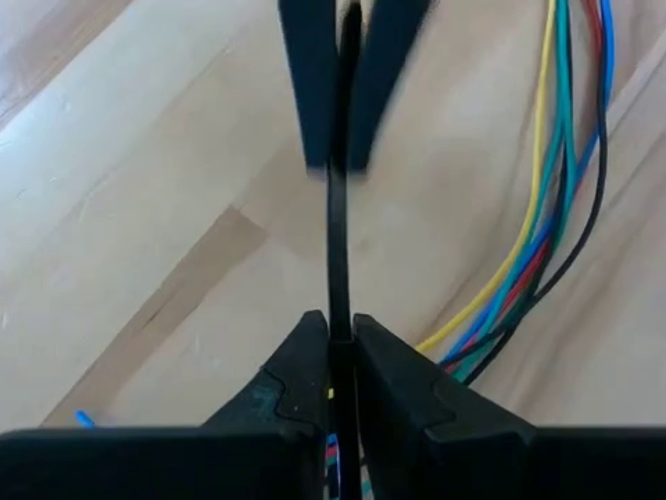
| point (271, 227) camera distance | 17.3 centimeters |
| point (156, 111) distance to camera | 17.9 centimeters |
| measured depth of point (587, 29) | 20.2 centimeters |
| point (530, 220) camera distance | 18.2 centimeters |
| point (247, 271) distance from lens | 16.9 centimeters |
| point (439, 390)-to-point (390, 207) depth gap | 11.0 centimeters |
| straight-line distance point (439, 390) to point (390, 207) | 11.6 centimeters |
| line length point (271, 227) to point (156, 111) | 6.8 centimeters |
